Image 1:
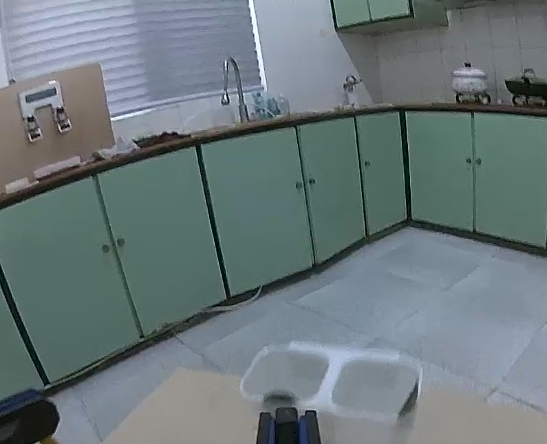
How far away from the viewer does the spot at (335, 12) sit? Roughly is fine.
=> 2.7 m
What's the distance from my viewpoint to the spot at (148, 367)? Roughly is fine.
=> 1.5 m
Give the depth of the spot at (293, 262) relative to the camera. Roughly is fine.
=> 2.0 m
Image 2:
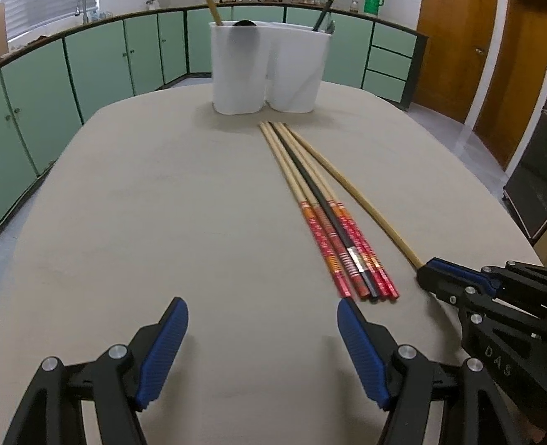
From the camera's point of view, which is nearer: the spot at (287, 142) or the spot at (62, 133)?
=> the spot at (287, 142)
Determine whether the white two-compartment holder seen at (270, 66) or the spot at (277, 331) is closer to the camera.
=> the spot at (277, 331)
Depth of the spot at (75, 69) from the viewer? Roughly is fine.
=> 0.9 m
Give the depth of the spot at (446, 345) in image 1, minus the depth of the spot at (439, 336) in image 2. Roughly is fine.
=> 1.2 m
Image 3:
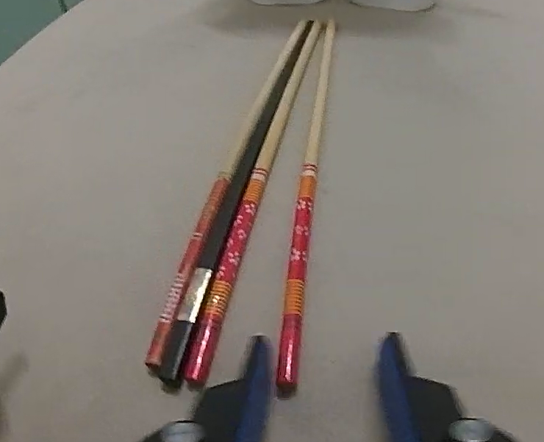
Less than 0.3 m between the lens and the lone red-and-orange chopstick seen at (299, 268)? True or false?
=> true
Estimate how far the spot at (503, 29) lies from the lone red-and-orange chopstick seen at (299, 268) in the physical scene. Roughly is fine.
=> 0.2 m
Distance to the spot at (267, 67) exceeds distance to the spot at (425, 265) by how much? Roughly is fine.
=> 0.1 m
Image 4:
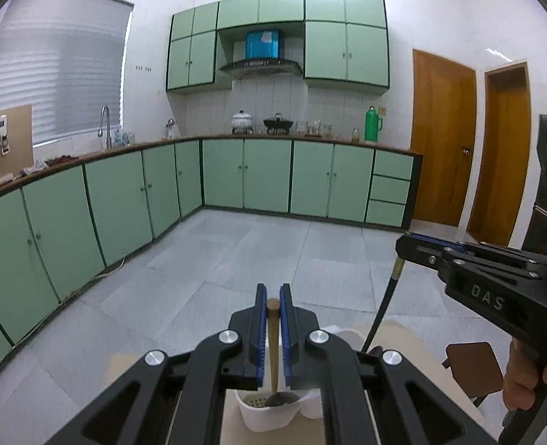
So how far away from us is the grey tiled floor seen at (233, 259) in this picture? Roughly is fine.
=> 1.6 m
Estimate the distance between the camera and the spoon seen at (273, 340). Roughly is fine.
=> 0.1 m
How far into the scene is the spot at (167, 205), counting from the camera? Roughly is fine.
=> 1.8 m
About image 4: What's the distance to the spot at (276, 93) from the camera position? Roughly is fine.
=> 2.4 m
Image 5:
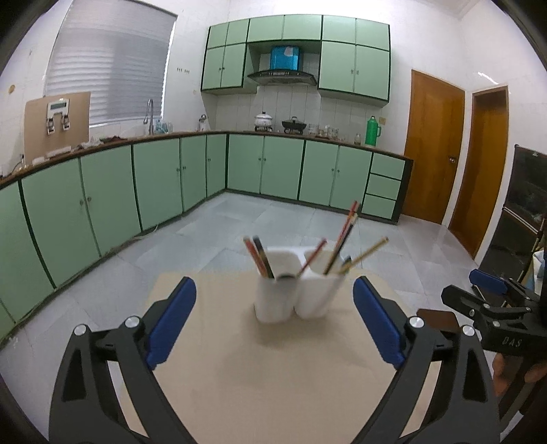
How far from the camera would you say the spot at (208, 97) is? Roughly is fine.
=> 2.5 m
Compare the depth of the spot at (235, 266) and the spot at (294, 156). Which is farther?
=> the spot at (294, 156)
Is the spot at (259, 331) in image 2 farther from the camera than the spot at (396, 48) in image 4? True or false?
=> false
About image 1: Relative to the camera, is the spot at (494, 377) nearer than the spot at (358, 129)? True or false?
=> true
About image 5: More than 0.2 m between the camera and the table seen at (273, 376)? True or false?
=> true
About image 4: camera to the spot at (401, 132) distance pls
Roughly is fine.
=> 2.2 m
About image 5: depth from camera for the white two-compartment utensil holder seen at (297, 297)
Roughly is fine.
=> 0.3 m
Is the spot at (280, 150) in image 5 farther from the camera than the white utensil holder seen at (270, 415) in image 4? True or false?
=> true
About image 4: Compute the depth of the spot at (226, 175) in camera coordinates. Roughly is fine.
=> 2.3 m
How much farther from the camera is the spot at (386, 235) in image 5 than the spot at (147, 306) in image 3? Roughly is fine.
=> 1.7 m
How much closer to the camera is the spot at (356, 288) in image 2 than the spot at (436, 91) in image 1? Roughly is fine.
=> 2.6 m
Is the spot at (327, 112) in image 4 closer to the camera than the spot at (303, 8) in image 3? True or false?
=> false
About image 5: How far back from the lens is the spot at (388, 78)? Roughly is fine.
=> 1.6 m
